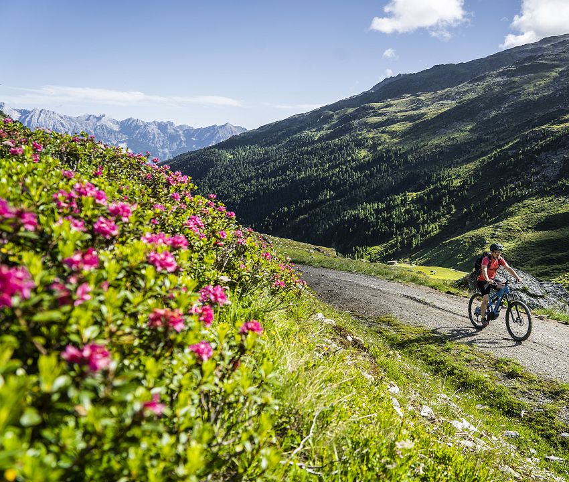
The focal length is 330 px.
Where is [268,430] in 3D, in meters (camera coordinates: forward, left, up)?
(2.31, 0.12, -1.33)

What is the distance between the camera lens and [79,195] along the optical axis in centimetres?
331

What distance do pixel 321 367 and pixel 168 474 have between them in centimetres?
300

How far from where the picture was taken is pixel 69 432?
1.51m

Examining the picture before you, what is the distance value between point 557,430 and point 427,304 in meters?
10.3

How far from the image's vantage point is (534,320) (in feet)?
45.9

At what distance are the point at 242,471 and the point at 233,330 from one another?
1098 millimetres

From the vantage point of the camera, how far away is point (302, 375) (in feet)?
13.2

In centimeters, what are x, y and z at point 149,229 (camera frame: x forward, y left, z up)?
(349, 144, 12)

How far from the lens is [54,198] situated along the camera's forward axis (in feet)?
10.3

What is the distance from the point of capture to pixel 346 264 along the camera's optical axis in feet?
111

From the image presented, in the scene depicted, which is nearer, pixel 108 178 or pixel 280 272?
pixel 108 178

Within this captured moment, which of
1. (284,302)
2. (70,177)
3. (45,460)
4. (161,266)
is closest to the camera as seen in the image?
(45,460)

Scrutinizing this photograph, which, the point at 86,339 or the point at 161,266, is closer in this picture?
the point at 86,339

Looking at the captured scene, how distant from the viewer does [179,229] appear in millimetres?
4914

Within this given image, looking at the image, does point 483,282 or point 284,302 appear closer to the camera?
point 284,302

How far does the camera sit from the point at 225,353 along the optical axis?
8.34 feet

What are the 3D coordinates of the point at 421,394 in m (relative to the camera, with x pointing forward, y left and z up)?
(6.98, -2.91, -3.27)

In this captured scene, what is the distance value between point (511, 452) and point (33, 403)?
682cm

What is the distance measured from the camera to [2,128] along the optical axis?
6.80 meters

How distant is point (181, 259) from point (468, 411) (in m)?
6.77

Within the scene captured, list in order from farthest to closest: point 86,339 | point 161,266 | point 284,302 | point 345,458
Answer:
point 284,302 > point 345,458 > point 161,266 > point 86,339

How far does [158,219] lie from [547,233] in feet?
303
